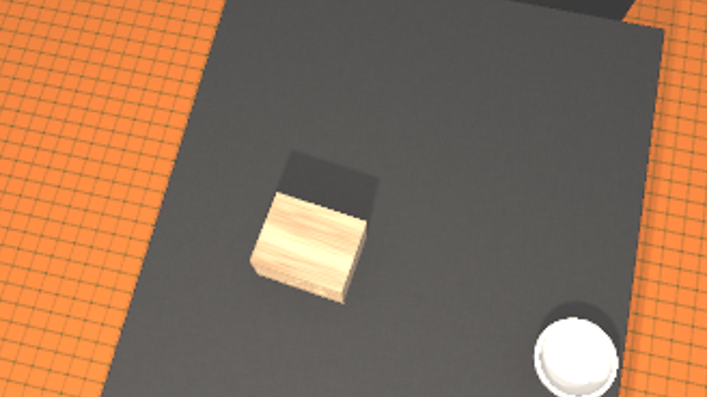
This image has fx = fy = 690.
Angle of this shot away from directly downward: 19 degrees
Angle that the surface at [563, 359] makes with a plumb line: 90 degrees
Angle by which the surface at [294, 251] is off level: 0 degrees
